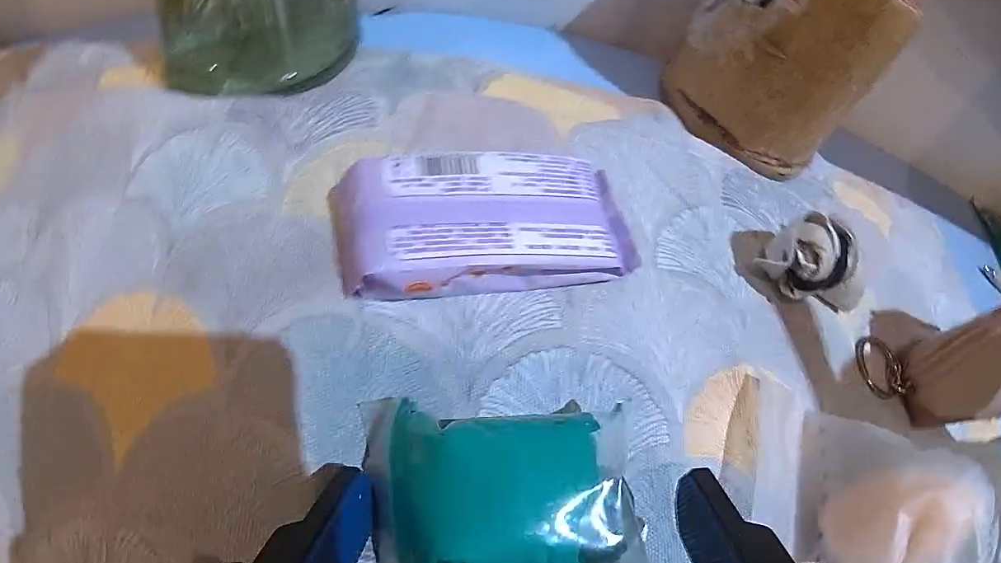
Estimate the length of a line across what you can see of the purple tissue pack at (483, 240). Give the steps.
True size ≈ 4.2 cm
Endpoints: (477, 152), (487, 294)
Size in pixels = √((487 − 477)² + (294 − 152)²) = 142 px
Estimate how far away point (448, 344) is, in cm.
13.8
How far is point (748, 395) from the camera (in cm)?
15.6
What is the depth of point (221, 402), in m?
0.11
